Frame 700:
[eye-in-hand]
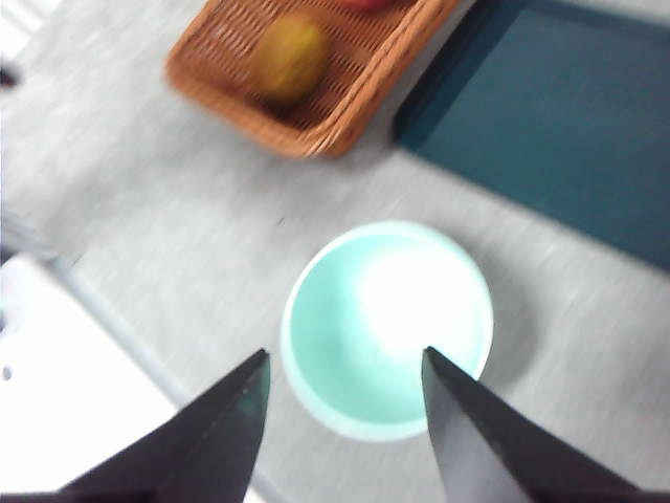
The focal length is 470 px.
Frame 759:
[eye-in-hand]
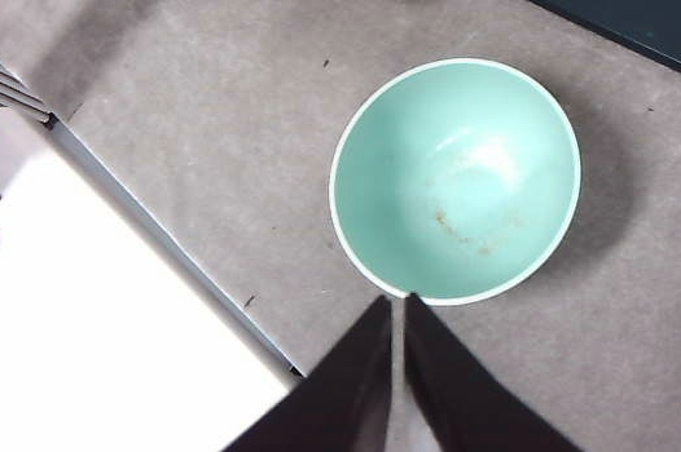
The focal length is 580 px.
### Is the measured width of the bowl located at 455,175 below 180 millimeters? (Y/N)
Y

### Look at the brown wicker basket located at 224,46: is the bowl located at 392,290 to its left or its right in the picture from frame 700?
Right

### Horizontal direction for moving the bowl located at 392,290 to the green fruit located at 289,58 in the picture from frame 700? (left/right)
Left

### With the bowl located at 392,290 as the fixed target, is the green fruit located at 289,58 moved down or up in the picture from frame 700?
Down

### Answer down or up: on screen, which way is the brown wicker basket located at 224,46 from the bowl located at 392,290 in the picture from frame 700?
Up

